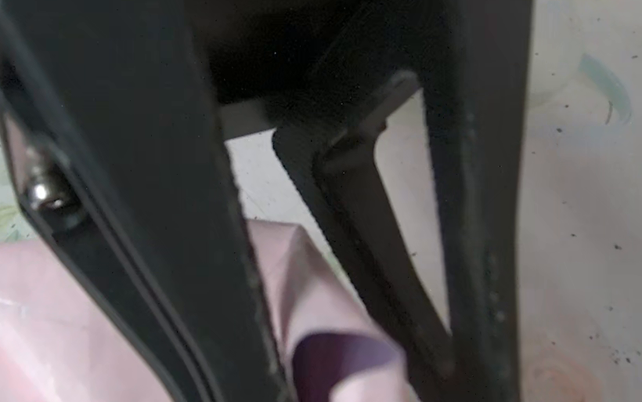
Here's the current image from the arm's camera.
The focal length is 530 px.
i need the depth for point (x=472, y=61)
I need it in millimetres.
82
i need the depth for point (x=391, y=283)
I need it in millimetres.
107
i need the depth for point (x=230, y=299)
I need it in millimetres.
60
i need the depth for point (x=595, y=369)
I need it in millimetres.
250
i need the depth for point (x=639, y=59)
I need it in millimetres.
358
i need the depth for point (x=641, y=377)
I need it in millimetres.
249
